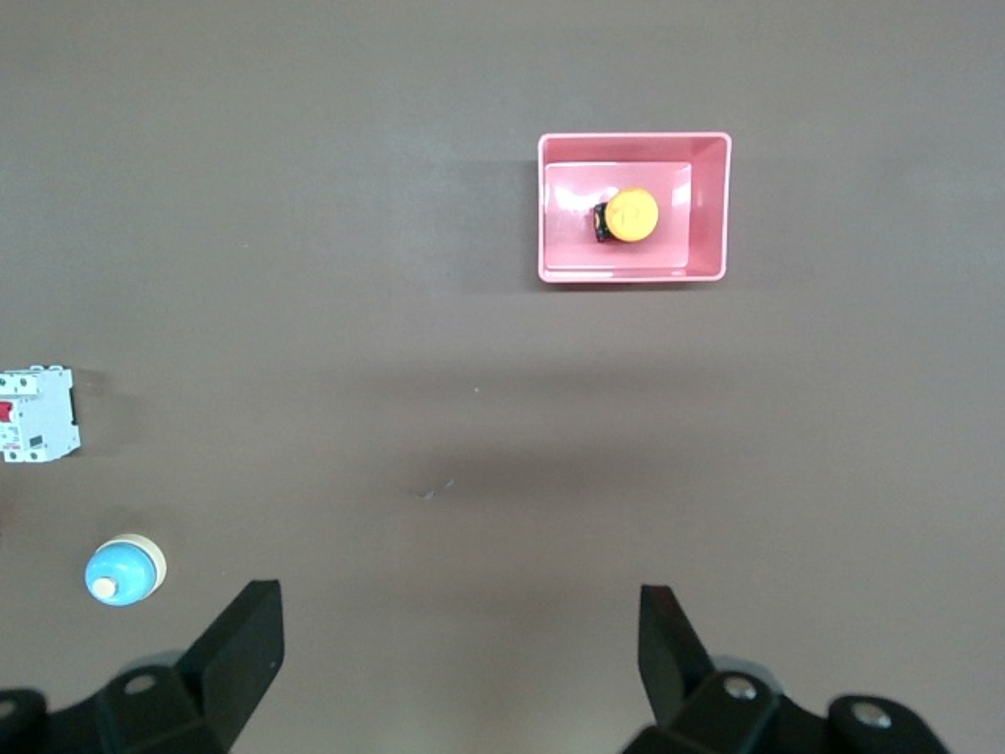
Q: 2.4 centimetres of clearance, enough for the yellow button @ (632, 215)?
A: no
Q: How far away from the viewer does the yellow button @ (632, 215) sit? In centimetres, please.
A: around 44.4 centimetres
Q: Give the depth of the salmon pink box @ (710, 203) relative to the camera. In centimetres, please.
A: around 48.2 centimetres
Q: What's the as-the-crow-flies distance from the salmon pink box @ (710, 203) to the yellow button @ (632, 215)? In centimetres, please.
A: around 8.3 centimetres
